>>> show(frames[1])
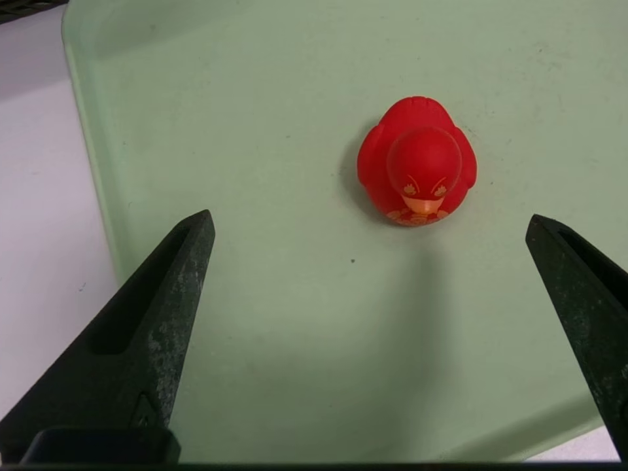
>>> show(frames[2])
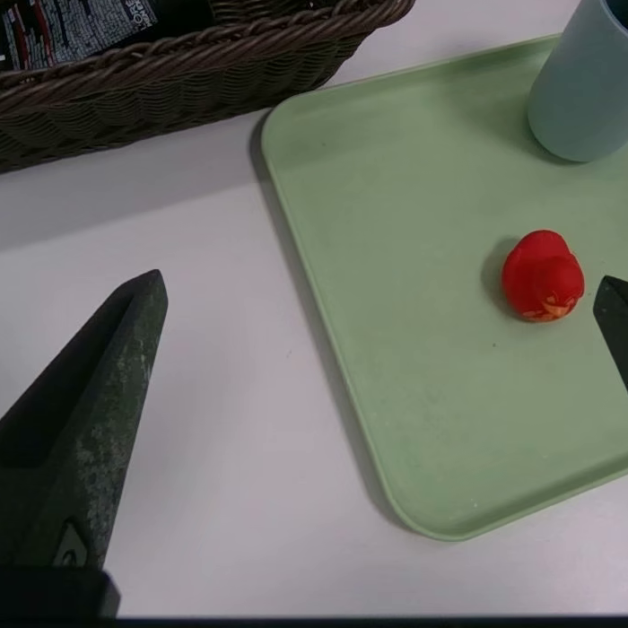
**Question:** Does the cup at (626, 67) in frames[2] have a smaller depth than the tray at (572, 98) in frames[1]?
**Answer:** no

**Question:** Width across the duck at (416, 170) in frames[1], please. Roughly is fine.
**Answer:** 4 cm

